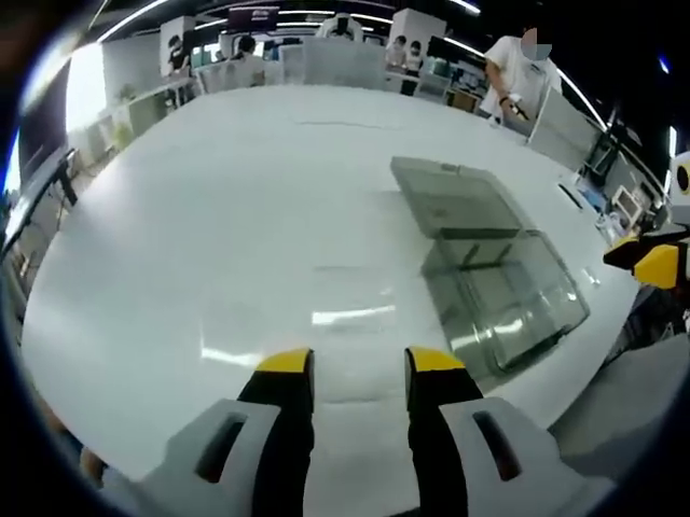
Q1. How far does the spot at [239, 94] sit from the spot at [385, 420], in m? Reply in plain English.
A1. 1.041 m or so.

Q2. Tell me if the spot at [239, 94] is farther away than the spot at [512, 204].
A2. yes

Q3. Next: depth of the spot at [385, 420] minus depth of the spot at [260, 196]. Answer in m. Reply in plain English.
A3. About -0.126 m.

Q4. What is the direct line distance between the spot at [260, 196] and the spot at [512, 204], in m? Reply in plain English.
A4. The distance is about 0.315 m.

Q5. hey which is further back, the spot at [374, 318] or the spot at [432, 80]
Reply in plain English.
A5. The spot at [432, 80] is more distant.

